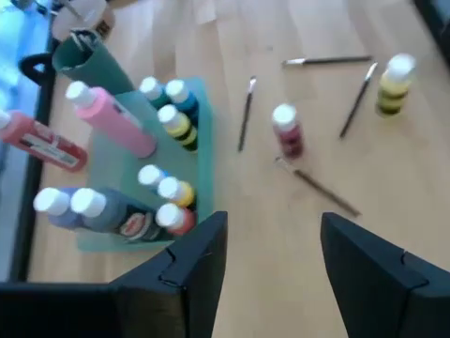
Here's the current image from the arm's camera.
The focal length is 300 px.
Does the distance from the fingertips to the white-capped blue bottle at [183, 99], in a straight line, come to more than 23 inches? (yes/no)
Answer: No.
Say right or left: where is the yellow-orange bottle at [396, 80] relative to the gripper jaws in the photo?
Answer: right
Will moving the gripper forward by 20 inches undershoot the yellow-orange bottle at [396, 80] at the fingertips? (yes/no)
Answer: No.
